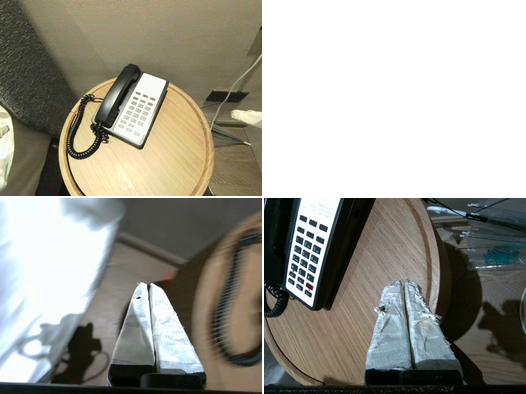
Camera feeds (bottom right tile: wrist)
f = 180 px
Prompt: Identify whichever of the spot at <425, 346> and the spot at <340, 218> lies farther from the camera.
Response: spot at <340, 218>

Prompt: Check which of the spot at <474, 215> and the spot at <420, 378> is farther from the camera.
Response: spot at <474, 215>

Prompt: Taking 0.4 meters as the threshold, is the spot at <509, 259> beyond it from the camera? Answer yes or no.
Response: Yes.

